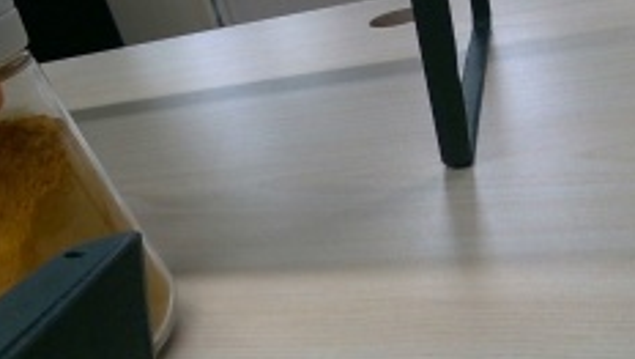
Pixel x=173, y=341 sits 168 mm from the camera.
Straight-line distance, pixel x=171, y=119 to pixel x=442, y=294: 238 mm.
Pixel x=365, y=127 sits 268 mm from the camera.
